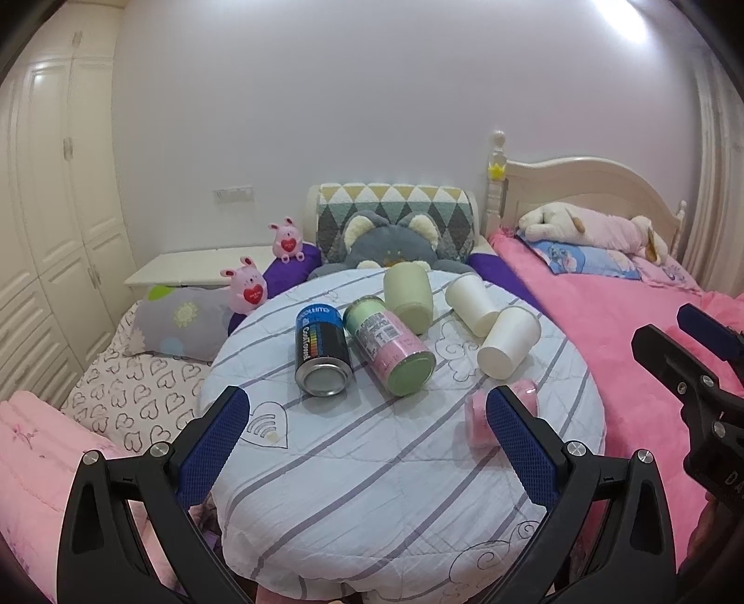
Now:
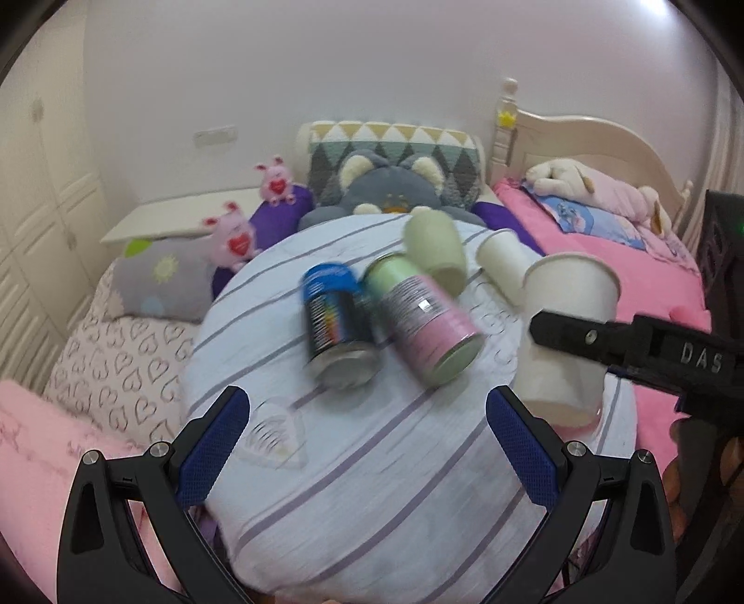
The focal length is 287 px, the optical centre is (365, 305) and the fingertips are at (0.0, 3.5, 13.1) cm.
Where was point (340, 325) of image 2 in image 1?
[318, 346]
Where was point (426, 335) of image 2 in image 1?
[383, 354]
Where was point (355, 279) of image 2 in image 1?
[338, 317]
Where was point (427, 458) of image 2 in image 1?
[386, 447]
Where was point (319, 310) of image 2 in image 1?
[306, 336]
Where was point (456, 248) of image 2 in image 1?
[424, 291]
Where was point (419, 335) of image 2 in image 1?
[378, 354]
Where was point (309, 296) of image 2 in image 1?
[301, 327]
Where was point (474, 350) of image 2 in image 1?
[425, 367]
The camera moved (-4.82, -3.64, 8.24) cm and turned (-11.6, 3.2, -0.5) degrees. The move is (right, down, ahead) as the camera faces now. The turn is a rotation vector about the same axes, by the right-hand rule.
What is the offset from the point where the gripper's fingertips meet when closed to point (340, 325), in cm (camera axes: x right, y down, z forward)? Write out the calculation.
In image 1: (318, 346)
Lens distortion: small
Without the rotation = (318, 346) rotated by (11.6, -3.2, 0.5) degrees = (302, 287)
Parallax in x = 302 − 340 = -38 px
Pixels from centre = 302 − 365 = -63 px
Depth = (focal length × move right − pixels from centre × move ahead) / parallax = (287 × (-4.82) − (-63) × 8.24) / (-38) = (-1383.34 − (-519.12)) / (-38) = -864.22 / (-38) = 22.7 cm
Right of the camera = (x − centre x) × depth / focal length = (340 − 365) × 22.7 / 287 = -2.0 cm
Down from the camera = (y − centre y) × depth / focal length = (325 − 305) × 22.7 / 287 = 1.6 cm
From the fingertips = (right, down, depth) − fingertips = (-2.0, 1.6, 22.7) − (0.0, 3.5, 13.1) = (-2.0, -1.9, 9.6) cm
Between the fingers? no
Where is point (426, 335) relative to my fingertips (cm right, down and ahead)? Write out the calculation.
In image 1: (383, 354)
Lens distortion: small
Without the rotation = (383, 354) rotated by (11.6, -3.2, 0.5) degrees = (367, 295)
Parallax in x = 367 − 426 = -59 px
Pixels from centre = 367 − 365 = 2 px
Depth = (focal length × move right − pixels from centre × move ahead) / parallax = (287 × (-4.82) − 2 × 8.24) / (-59) = (-1383.34 − 16.48) / (-59) = -1399.82 / (-59) = 23.7 cm
Right of the camera = (x − centre x) × depth / focal length = (426 − 365) × 23.7 / 287 = 5.0 cm
Down from the camera = (y − centre y) × depth / focal length = (335 − 305) × 23.7 / 287 = 2.5 cm
From the fingertips = (right, down, depth) − fingertips = (5.0, 2.5, 23.7) − (0.0, 3.5, 13.1) = (5.0, -1.0, 10.6) cm
Between the fingers? no
